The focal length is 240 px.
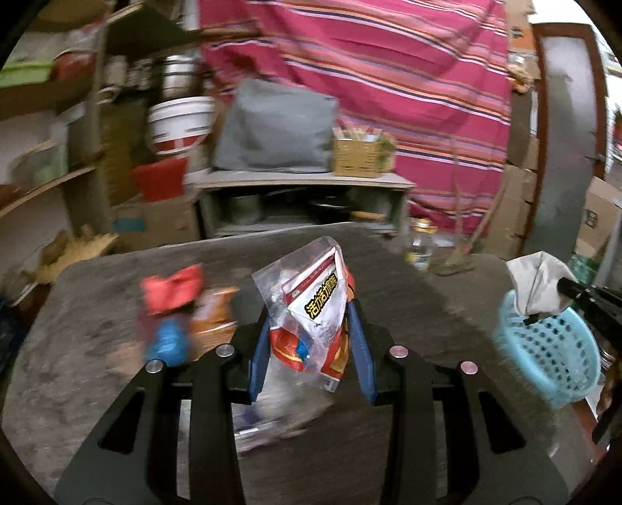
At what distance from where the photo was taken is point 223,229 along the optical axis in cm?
88.1

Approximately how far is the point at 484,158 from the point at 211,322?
1652 mm

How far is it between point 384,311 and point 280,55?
1.151 meters

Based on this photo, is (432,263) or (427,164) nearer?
(427,164)

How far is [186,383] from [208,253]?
382mm

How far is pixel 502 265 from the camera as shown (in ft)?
4.322

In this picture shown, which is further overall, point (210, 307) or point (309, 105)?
point (309, 105)

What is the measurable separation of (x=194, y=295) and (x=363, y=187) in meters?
0.808

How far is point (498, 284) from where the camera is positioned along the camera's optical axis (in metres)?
1.138

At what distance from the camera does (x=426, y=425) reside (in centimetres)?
4.2

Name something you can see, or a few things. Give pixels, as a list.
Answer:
- clear snack packet [311, 310]

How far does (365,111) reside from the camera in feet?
3.296

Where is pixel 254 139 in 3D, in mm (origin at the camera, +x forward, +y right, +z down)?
(809, -207, -400)

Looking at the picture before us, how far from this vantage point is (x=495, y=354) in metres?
0.204

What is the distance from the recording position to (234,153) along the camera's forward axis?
894 millimetres

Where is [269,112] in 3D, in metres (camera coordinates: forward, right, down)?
(0.745, -0.145, -0.478)

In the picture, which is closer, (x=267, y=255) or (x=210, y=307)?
(x=210, y=307)

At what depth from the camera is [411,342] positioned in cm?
24.7
